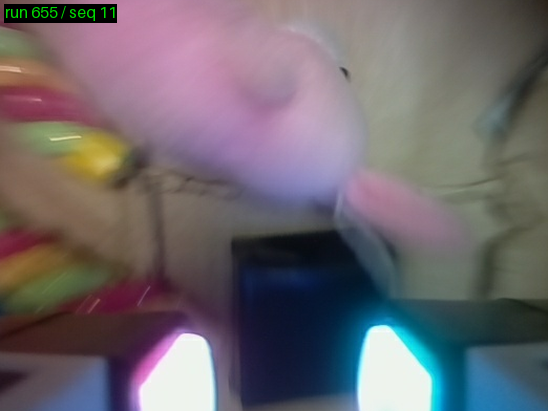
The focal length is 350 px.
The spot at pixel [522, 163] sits 10 centimetres from the camera.
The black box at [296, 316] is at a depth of 9 centimetres.
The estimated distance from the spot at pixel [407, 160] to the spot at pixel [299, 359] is 6 centimetres.
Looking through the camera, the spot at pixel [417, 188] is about 10 centimetres away.
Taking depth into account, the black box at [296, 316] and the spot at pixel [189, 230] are 4 centimetres apart.
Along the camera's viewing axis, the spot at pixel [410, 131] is 10 centimetres out.
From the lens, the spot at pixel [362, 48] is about 9 centimetres away.
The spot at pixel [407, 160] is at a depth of 10 centimetres.
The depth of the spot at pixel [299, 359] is 10 centimetres.
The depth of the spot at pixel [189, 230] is 10 centimetres.
